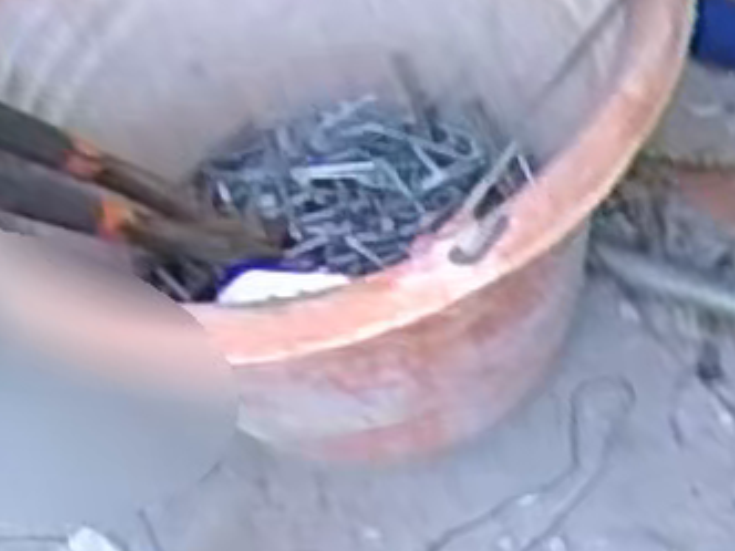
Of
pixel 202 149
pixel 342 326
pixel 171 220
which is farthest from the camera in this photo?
pixel 202 149

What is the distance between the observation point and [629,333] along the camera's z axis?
0.675 metres

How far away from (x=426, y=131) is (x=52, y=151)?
0.166 meters

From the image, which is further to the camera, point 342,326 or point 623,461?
point 623,461

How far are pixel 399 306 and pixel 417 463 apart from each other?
161 mm

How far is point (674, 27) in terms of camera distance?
0.521 metres

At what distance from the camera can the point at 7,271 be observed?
1.781 ft

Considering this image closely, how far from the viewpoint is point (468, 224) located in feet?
1.562

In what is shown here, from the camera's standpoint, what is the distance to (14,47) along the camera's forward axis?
615 mm

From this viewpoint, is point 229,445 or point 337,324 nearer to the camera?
point 337,324

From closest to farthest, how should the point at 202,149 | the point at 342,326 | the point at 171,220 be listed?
the point at 342,326
the point at 171,220
the point at 202,149

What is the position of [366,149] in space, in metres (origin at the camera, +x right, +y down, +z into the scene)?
(0.000, -0.049, 0.687)

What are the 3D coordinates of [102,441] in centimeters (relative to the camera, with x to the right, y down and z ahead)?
(-9.7, 6.1, 64.4)

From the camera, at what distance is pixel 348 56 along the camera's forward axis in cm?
69.1

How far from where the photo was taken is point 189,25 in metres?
0.676

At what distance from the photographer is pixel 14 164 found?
0.579 metres

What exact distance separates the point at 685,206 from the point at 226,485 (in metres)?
0.220

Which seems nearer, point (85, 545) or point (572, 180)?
point (572, 180)

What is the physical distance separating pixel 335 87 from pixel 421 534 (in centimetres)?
19.0

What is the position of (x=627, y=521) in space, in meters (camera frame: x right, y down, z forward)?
(0.092, 0.087, 0.606)

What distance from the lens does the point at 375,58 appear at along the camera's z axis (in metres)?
0.690

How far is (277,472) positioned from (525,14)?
0.626ft

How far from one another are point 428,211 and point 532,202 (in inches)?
7.33
